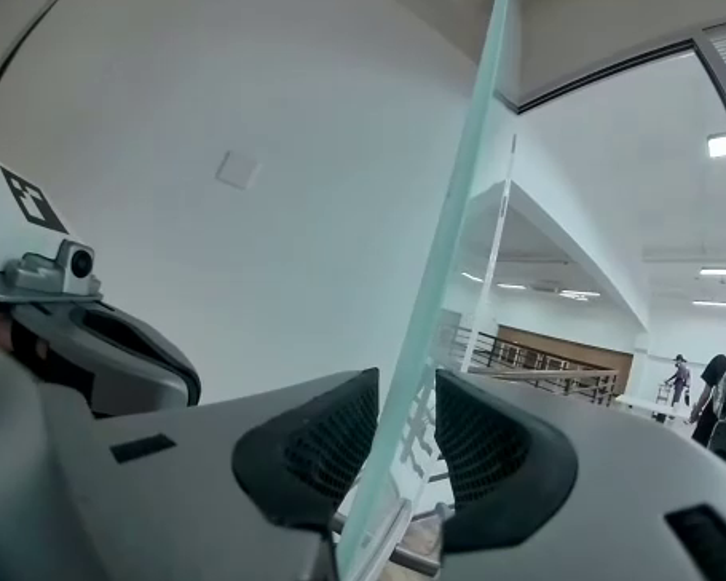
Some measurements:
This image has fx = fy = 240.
Query: How far does the spot at pixel [203, 189] sit from the spot at pixel [300, 85]? Measure in millimeters. No need to be exact. Just the number.
Result: 375
Query: I want to know how far the spot at pixel [383, 101] is from the camera. Measure in millimeters. No need to be exact. Just the number.
Result: 596
Query: Does the camera see the spot at pixel [393, 227] from a shorter distance than the spot at pixel [260, 181]?
Result: no
Query: What's the camera's distance to the spot at pixel [203, 189]? Measure in millimeters. No need to be exact. Just the number.
Result: 523
Query: How far is the spot at pixel [383, 101] located from the spot at pixel [248, 280]? Measure in millimeters. No need to be exact. Just the number.
Result: 641
